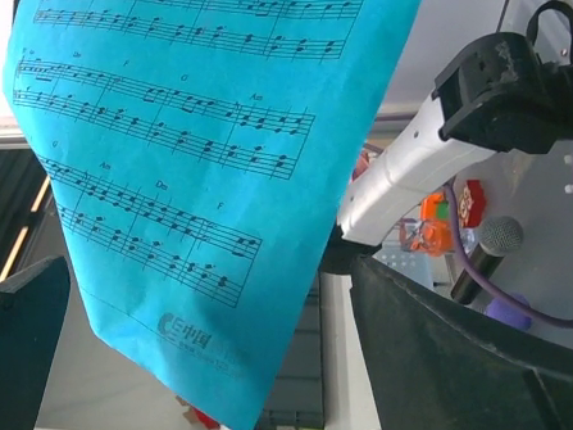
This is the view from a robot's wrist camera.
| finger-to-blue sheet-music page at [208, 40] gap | 7.8 cm |
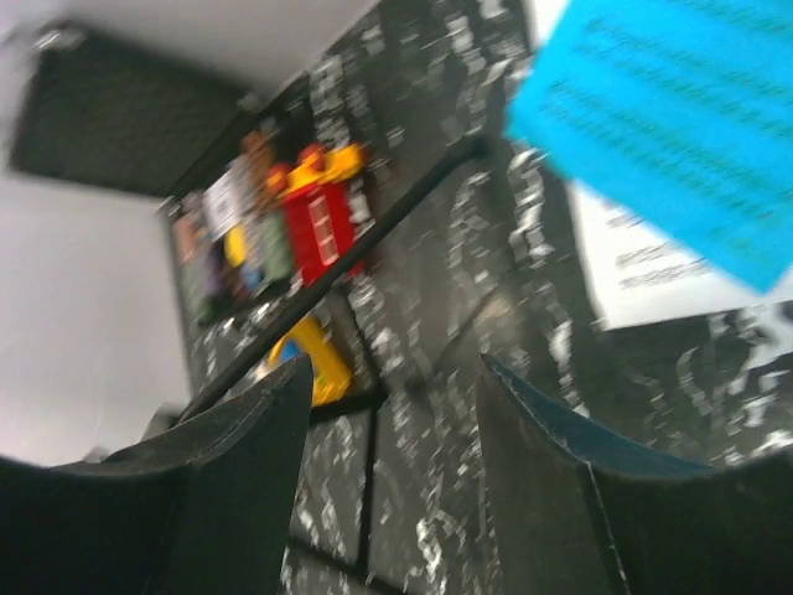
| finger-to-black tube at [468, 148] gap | 29.1 cm |
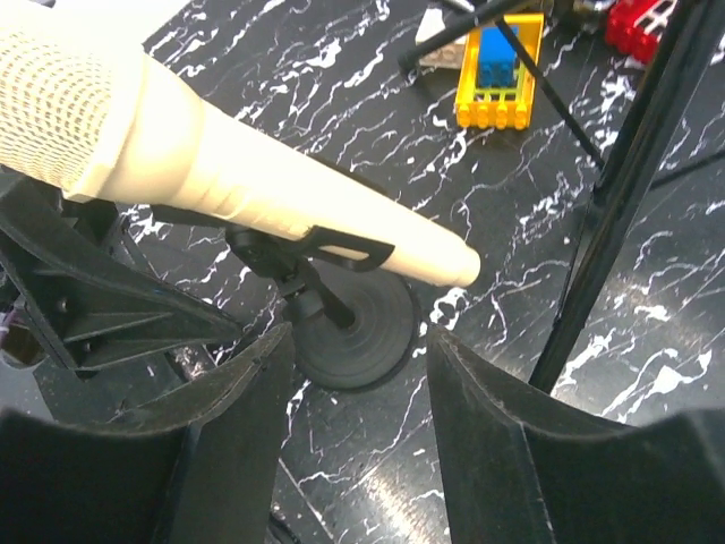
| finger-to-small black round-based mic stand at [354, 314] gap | 23.0 cm |
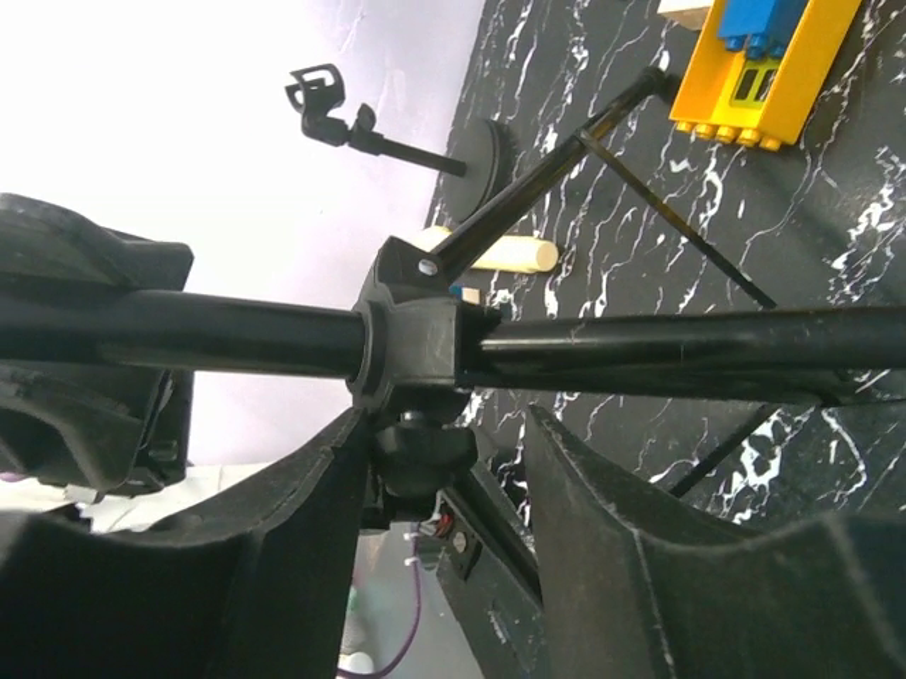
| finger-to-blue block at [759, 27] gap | 27.3 cm |
